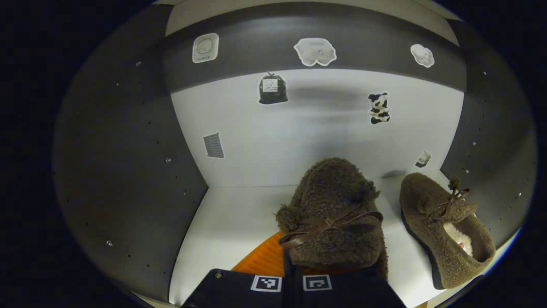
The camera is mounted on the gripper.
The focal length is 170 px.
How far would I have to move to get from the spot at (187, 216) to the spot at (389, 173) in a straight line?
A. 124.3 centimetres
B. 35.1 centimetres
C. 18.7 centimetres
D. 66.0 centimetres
B.
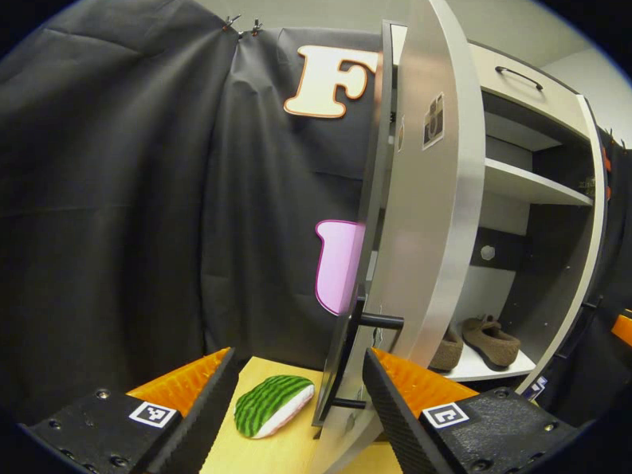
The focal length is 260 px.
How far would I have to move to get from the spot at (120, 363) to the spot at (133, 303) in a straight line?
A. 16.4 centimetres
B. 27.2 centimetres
A.
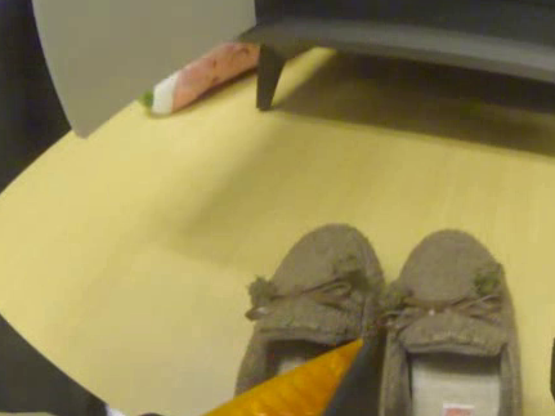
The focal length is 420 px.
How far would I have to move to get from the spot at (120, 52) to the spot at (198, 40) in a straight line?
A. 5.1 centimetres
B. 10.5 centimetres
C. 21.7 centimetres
B.
